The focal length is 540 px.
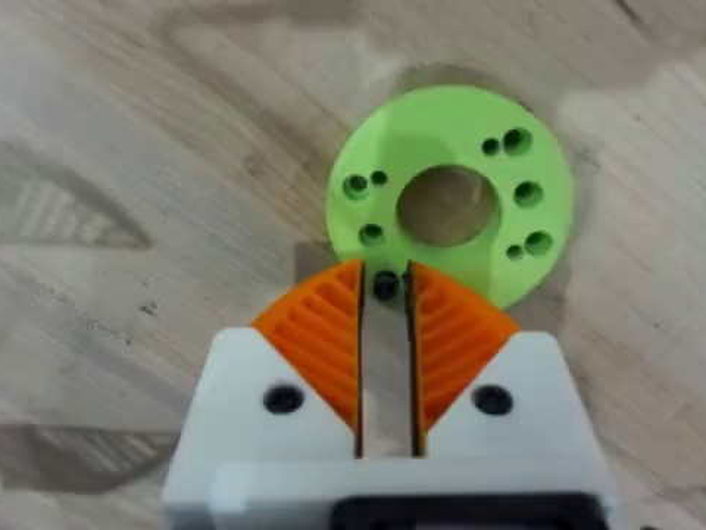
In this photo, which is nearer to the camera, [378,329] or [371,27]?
[371,27]

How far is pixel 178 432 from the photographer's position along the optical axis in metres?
0.264

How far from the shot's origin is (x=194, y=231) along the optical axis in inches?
8.73

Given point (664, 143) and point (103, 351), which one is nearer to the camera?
point (664, 143)

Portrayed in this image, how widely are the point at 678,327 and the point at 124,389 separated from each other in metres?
0.248

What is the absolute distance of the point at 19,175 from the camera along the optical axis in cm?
21.8

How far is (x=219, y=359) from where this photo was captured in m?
0.151

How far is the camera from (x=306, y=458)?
121 mm

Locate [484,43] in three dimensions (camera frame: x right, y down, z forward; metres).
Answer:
(0.046, -0.078, 0.185)

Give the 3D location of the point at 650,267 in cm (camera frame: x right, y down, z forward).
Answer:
(12.0, 0.1, 21.2)

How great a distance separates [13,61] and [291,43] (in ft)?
0.338

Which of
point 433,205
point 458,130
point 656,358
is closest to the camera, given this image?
point 458,130

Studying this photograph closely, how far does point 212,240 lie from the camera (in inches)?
8.77

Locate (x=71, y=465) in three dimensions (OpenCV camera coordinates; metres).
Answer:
(-0.141, 0.101, 0.278)

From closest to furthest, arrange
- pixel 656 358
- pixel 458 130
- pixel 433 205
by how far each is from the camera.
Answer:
1. pixel 458 130
2. pixel 433 205
3. pixel 656 358

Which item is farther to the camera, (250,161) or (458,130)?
(250,161)

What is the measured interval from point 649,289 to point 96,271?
231mm

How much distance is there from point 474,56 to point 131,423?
0.224m

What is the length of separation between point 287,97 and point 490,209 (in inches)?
3.45

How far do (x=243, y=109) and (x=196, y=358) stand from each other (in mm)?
114

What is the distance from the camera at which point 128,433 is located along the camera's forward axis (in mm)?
267

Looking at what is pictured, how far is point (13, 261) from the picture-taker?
23.4 cm

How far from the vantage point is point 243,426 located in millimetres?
132
